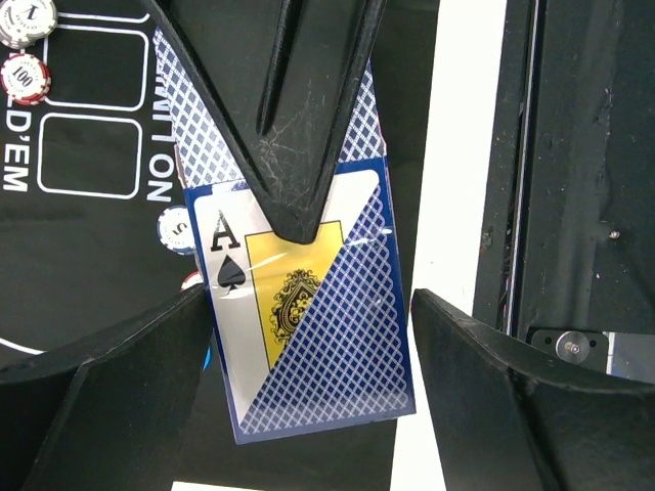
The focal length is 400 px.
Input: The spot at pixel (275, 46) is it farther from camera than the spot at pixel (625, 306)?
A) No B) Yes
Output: A
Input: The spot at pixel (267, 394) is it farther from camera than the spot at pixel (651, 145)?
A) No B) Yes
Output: A
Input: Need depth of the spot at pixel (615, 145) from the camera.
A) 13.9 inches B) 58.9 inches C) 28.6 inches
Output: A
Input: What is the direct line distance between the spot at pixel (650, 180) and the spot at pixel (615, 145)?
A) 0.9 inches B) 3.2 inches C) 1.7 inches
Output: C
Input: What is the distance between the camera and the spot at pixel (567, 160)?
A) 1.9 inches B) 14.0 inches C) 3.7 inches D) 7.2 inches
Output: B
